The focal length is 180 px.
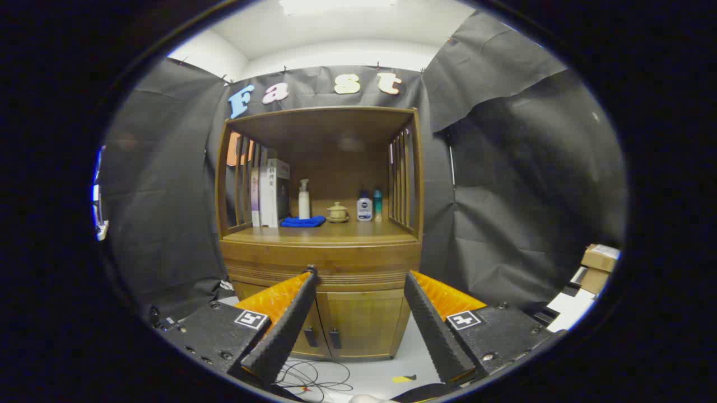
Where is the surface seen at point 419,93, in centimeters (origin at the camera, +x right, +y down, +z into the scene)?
(41.6, -99.3, 106.4)

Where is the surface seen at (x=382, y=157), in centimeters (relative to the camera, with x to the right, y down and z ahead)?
(8.0, -25.6, 75.9)

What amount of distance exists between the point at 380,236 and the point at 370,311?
0.815 feet

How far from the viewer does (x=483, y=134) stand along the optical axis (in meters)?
0.764

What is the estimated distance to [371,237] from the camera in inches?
18.86

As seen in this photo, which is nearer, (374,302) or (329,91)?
(374,302)

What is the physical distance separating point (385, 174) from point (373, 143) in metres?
0.159

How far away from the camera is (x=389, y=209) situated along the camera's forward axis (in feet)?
2.497

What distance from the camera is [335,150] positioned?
74.3 cm

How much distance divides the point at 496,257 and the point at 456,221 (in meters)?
0.358

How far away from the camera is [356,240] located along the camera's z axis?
1.469 feet

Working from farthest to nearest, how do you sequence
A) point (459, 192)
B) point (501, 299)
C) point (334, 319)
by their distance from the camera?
point (459, 192), point (501, 299), point (334, 319)

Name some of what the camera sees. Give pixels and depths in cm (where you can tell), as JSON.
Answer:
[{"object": "teal bottle", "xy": [378, 204], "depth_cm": 74.9}, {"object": "blue cloth", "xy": [302, 221], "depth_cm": 61.1}, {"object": "small lidded pot", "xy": [337, 212], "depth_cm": 68.5}, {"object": "white pump bottle", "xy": [305, 199], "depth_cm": 70.2}, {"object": "small yellow scrap", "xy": [401, 380]}]

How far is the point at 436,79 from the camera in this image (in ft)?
2.900

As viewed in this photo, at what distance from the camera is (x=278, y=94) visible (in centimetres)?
99.9

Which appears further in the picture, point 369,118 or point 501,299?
point 501,299

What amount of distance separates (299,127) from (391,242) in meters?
0.481

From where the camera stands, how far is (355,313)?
0.432m
